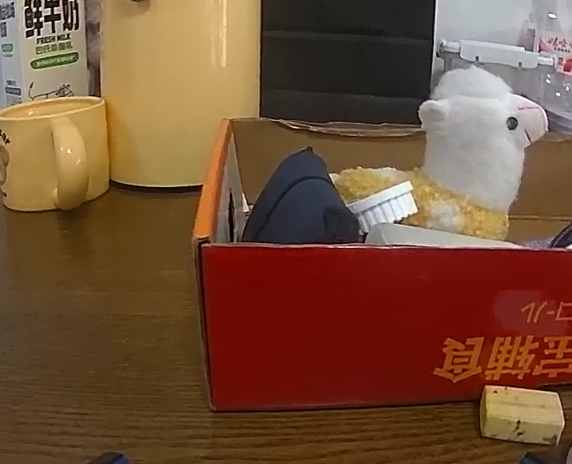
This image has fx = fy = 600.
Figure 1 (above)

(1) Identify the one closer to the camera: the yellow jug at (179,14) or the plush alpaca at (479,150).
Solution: The plush alpaca.
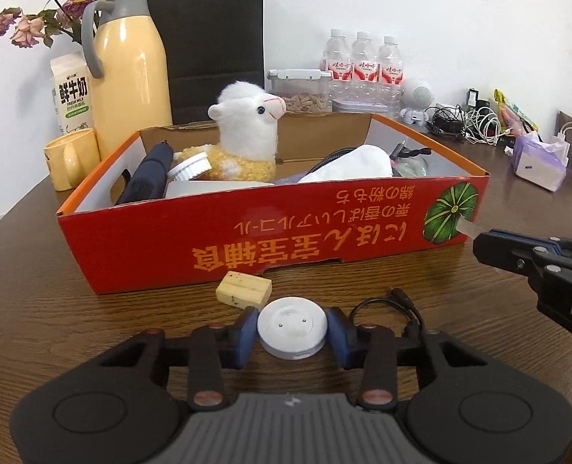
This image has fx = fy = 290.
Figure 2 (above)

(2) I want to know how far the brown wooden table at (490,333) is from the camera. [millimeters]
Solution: About 150 mm.
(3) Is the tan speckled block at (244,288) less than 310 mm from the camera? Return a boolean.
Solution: True
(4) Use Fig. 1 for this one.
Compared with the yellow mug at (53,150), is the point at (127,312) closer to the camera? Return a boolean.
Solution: True
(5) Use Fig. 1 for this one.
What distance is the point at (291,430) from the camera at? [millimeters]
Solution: About 216 mm.
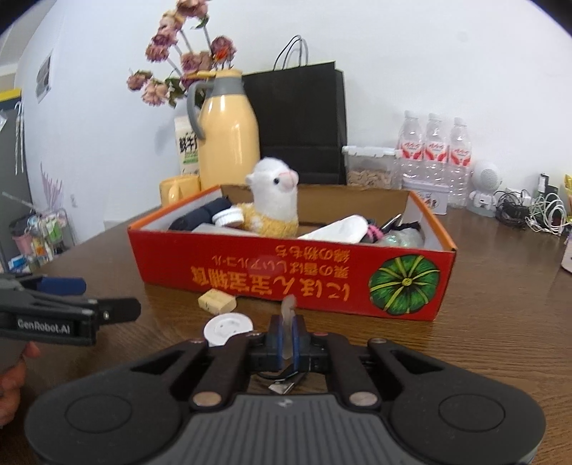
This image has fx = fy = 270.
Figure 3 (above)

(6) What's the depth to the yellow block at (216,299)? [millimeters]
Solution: About 238 mm.
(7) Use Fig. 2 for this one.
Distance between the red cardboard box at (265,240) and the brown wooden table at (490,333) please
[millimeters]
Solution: About 166 mm.
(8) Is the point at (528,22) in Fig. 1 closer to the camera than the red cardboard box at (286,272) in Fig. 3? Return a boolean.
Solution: False
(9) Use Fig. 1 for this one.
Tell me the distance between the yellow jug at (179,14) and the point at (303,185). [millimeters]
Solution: About 241 mm.
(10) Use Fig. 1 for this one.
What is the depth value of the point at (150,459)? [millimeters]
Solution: About 200 mm.
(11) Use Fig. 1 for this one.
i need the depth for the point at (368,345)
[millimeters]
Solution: About 212 mm.
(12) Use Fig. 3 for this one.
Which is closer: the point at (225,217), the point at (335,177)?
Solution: The point at (225,217).
